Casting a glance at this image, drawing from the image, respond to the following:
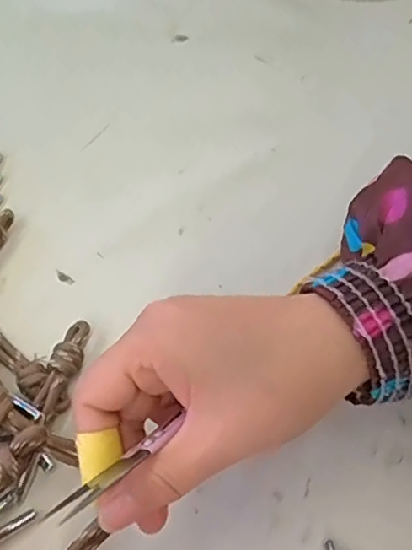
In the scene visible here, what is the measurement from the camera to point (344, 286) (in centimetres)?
22.2

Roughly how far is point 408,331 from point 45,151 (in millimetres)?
250

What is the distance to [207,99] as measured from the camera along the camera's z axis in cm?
37.9

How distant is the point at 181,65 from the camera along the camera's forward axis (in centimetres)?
39.2

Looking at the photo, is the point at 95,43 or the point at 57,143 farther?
the point at 95,43

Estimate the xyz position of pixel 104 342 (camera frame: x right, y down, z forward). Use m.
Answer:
(-0.053, 0.034, 0.310)

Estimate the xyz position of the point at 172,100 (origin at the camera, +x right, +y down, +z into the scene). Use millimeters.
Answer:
(-21, -112, 378)

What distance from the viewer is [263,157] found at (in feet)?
1.165

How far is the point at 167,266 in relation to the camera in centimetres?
32.3

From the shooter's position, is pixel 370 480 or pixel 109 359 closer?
pixel 109 359

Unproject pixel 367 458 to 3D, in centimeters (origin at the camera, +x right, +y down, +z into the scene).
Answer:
(7.4, 8.3, 27.0)

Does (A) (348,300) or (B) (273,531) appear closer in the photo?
(A) (348,300)

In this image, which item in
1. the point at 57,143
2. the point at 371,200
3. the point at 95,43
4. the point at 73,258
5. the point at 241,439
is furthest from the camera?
the point at 95,43

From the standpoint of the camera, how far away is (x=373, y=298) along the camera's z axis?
0.216 meters

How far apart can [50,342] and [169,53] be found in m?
0.212

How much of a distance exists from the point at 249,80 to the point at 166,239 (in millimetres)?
130

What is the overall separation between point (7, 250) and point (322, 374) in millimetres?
209

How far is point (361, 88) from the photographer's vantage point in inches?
14.93

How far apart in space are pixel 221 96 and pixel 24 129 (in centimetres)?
12.7

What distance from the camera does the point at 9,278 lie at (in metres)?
0.335

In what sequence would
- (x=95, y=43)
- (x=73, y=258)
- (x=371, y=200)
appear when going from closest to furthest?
(x=371, y=200)
(x=73, y=258)
(x=95, y=43)

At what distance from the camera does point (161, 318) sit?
213 millimetres

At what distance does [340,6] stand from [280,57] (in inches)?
2.63
